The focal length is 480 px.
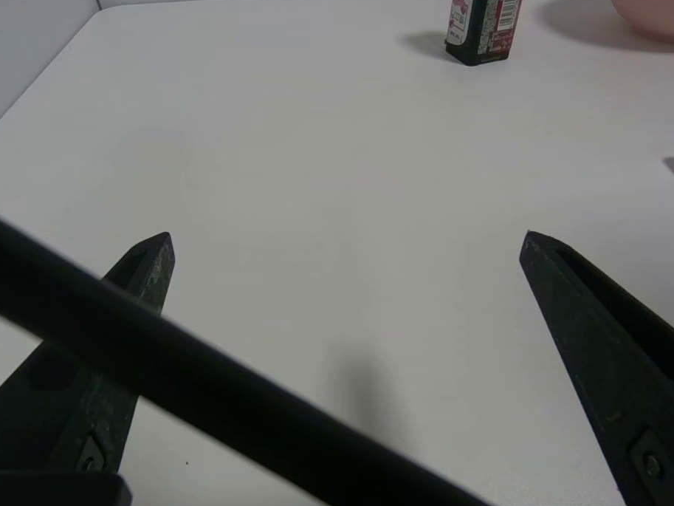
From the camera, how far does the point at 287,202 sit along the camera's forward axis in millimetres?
274

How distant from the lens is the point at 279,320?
0.699ft

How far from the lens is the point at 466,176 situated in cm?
29.0

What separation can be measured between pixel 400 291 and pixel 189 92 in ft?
0.859

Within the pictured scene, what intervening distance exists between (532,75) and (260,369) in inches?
12.85

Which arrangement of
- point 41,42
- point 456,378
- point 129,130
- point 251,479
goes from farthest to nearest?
point 41,42 → point 129,130 → point 456,378 → point 251,479

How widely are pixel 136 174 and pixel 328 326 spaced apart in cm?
17.2

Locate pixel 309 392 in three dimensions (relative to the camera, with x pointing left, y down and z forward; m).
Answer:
(0.011, 0.055, 0.188)

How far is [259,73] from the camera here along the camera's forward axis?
1.321ft

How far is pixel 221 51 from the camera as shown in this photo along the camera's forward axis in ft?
1.445

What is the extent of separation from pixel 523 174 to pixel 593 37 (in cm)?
24.0

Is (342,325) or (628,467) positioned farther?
(342,325)

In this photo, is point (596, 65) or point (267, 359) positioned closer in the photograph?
point (267, 359)

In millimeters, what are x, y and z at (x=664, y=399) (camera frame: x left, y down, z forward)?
(-51, 23, 76)

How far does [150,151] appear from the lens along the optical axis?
317mm

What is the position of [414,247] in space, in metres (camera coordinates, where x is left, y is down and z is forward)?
(-0.039, -0.003, 0.246)

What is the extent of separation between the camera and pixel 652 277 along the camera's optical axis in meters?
0.229

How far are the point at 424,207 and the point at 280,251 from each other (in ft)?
0.278

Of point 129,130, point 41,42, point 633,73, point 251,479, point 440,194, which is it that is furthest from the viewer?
point 41,42

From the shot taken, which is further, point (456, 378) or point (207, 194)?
point (207, 194)

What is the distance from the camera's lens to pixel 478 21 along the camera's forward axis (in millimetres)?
378

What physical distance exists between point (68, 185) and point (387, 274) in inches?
8.25

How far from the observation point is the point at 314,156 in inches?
12.14
